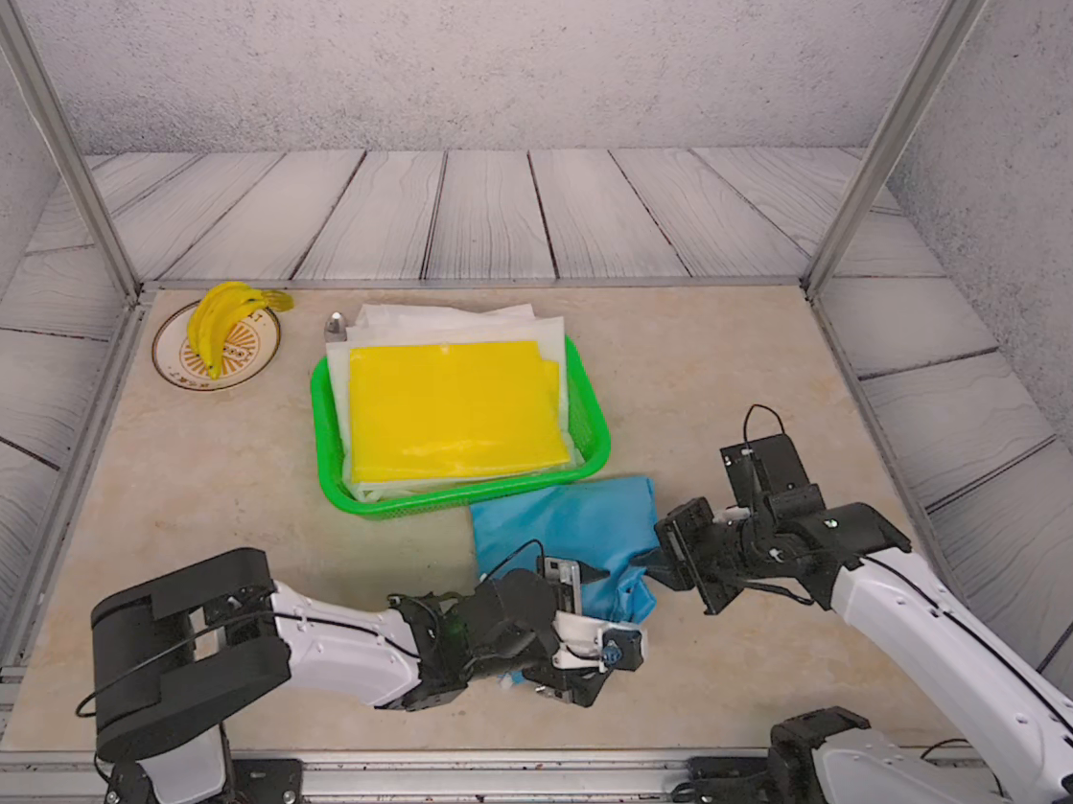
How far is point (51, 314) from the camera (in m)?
1.031
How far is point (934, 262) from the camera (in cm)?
98.4
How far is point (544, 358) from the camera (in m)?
1.010
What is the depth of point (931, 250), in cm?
99.0
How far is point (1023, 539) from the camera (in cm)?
83.9
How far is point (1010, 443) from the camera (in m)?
0.859
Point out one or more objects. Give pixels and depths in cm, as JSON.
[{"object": "white folded raincoat", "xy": [372, 326], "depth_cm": 101.2}, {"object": "yellow folded raincoat", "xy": [438, 404], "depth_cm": 96.2}, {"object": "green plastic basket", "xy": [591, 425], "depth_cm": 93.7}, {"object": "round patterned plate", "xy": [251, 346], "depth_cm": 114.6}, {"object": "yellow banana bunch", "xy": [221, 305], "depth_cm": 112.4}]
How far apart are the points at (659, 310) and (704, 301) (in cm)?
8.2
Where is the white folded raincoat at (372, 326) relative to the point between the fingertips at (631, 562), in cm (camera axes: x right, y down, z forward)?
-30.5, -26.5, 20.7
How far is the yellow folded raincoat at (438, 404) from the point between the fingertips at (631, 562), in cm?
31.0
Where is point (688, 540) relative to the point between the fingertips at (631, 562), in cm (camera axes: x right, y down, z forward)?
3.3, -4.8, -8.6
